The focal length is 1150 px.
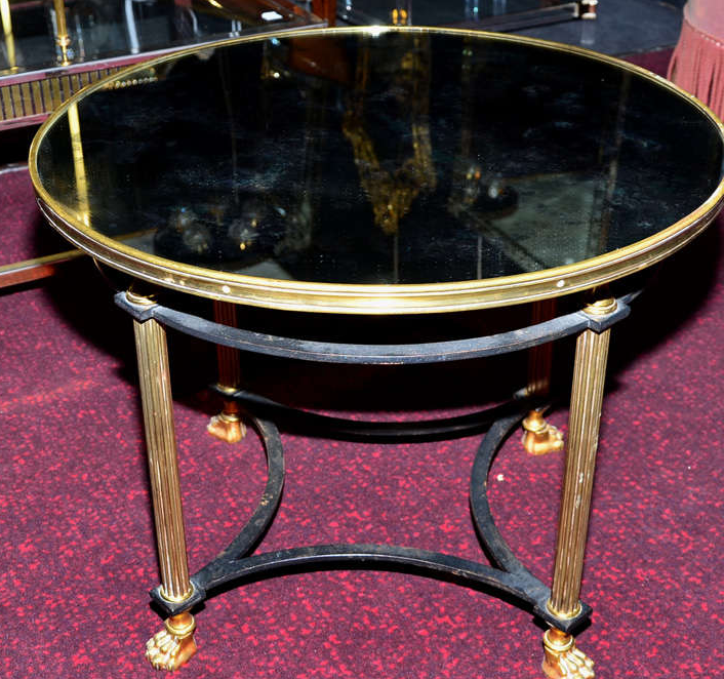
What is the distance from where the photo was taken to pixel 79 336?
2607 mm

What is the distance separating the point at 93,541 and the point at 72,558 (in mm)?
53

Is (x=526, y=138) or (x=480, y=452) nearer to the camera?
(x=526, y=138)

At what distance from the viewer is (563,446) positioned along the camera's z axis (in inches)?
89.4

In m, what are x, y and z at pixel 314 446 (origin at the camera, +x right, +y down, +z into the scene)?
(-0.09, 0.21, 2.28)

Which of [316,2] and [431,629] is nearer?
[431,629]

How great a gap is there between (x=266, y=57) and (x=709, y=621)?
1234 millimetres

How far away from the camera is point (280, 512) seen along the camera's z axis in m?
2.10

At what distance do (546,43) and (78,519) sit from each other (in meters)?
1.22

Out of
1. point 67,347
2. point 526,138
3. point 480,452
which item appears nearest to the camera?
point 526,138

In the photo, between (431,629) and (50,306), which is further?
(50,306)

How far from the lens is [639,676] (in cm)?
177

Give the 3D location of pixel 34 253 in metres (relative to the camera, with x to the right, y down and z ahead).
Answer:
(-0.82, -0.21, 2.88)

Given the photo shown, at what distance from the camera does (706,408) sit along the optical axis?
238 centimetres

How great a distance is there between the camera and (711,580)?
1948 mm

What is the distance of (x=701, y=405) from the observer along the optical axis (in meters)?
2.39

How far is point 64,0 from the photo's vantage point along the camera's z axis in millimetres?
2946

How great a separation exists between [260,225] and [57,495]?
90 centimetres

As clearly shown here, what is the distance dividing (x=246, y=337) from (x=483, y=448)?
2.51 feet

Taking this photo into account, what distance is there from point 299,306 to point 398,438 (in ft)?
3.23

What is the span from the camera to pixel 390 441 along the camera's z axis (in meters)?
2.28

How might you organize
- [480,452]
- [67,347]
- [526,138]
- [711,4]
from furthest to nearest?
[711,4]
[67,347]
[480,452]
[526,138]

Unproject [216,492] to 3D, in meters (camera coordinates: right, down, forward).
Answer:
(-0.27, 0.29, 2.15)
